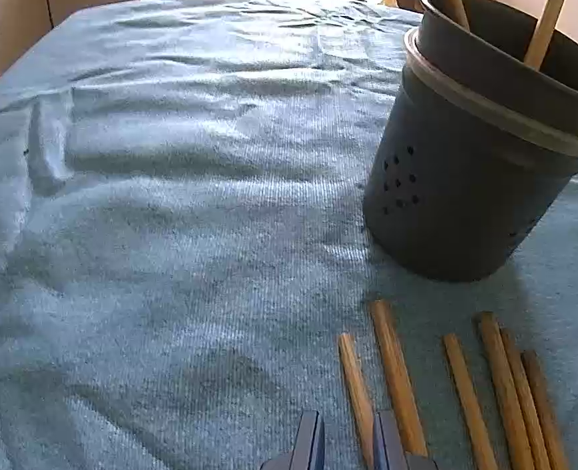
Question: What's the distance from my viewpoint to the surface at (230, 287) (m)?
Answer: 0.159

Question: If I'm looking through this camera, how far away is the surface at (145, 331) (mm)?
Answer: 144

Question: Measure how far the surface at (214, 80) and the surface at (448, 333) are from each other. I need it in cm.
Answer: 21.7

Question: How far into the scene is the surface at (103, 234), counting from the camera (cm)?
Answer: 17.3

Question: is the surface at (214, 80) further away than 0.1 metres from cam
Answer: Yep.

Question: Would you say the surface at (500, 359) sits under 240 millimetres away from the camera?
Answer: Yep.

